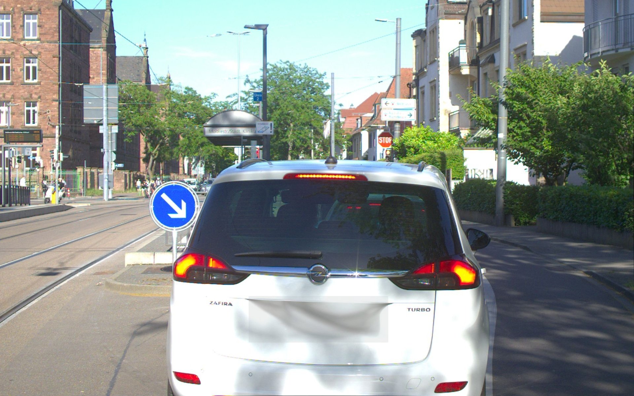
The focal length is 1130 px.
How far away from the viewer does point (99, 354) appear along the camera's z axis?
9.81 metres

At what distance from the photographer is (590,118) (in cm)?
2922

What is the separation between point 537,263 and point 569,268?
94 centimetres

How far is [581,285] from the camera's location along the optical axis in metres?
16.9

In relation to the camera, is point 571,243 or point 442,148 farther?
point 442,148

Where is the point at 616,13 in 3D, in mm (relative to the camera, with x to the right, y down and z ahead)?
(10293, -6123, 38619)

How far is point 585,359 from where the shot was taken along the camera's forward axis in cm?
1013

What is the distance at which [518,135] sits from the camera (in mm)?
35090

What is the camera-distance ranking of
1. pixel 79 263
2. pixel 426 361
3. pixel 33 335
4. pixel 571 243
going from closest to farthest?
pixel 426 361 < pixel 33 335 < pixel 79 263 < pixel 571 243

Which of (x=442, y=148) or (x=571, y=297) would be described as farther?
(x=442, y=148)

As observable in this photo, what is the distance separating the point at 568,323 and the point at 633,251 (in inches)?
455

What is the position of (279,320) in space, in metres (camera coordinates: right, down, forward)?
(-0.19, 0.67, 5.98)

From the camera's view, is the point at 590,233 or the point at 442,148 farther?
the point at 442,148

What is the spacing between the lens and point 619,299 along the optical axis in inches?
595

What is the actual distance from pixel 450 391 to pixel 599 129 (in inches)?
981

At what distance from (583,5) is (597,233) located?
996 inches

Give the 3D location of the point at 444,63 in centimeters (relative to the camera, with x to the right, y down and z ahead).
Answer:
(788, -784, 6857)

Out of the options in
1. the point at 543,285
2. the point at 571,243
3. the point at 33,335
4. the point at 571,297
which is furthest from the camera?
the point at 571,243

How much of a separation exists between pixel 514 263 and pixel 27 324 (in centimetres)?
1142

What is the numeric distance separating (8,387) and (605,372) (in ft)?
15.8

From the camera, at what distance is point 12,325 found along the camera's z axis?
11808 mm

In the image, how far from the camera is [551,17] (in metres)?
49.5

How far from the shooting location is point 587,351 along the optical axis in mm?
10633
